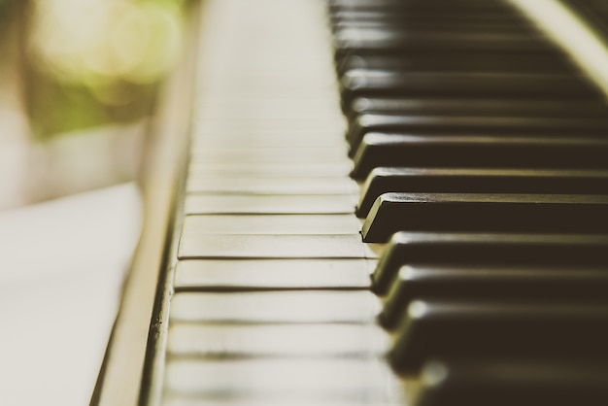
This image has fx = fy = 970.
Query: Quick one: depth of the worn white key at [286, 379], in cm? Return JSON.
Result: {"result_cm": 20.8}
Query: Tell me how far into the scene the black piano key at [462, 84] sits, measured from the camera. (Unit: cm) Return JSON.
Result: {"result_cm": 31.8}
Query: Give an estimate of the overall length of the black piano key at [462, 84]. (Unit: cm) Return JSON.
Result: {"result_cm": 8.5}
